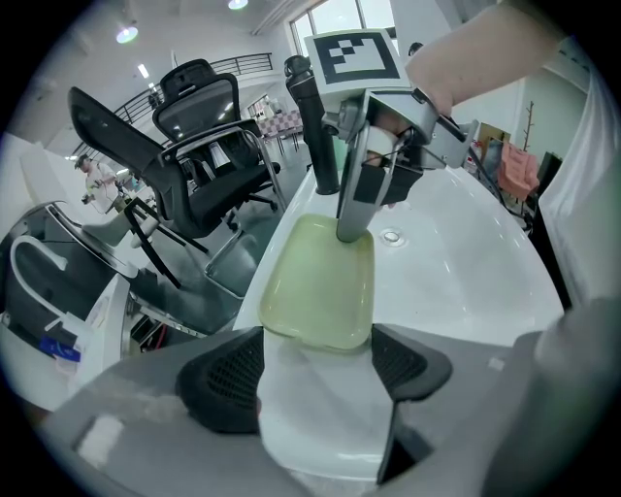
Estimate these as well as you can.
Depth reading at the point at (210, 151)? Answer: 66.0cm
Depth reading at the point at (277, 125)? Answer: 165.9cm
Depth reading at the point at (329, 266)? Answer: 13.3cm
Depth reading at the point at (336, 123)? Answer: 11.0cm
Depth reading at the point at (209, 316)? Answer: 63.3cm
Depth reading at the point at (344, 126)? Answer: 10.1cm
